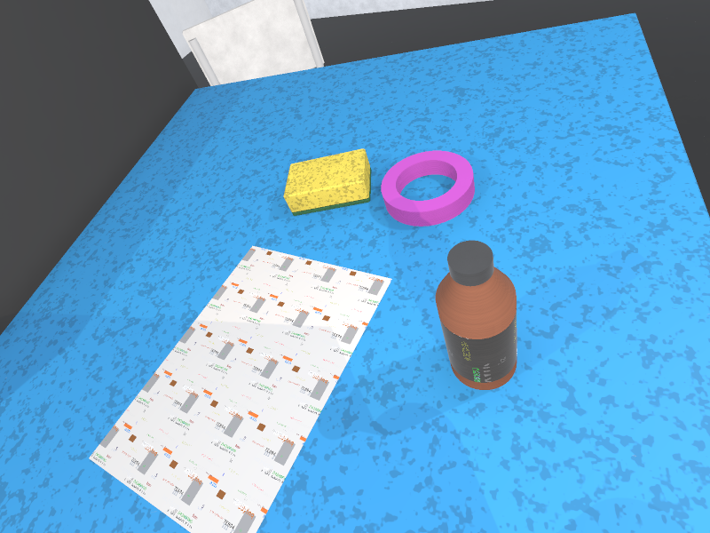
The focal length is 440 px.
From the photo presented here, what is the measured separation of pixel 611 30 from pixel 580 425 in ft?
2.097

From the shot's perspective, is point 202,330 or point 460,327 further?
point 202,330

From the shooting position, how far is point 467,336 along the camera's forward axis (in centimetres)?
32.4

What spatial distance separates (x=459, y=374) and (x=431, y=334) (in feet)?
0.191

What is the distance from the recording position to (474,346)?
0.332m

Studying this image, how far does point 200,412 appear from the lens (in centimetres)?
45.1

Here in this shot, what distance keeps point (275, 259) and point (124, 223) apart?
318 mm

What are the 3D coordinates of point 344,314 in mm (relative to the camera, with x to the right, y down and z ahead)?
(-11, 52, 480)

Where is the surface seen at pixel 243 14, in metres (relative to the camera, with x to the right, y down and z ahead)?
(-0.374, -0.844, 1.492)

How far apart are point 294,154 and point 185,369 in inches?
14.91

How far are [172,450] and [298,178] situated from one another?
0.357 metres

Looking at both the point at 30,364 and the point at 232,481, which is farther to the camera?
the point at 30,364

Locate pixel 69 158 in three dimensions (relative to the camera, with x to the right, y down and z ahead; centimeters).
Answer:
(-46.1, -17.4, 71.9)

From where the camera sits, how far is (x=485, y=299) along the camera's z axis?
1.001 ft

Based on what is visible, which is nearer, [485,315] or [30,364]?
[485,315]

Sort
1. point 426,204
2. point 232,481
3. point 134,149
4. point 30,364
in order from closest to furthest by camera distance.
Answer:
point 232,481, point 426,204, point 30,364, point 134,149

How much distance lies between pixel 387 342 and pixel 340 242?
0.162 meters

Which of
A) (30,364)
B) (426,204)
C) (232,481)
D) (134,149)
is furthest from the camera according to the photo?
(134,149)

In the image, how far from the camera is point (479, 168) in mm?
571

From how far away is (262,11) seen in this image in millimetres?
1504

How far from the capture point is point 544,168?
54.0cm

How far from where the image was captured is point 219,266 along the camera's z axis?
587mm

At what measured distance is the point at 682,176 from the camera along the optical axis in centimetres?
47.6
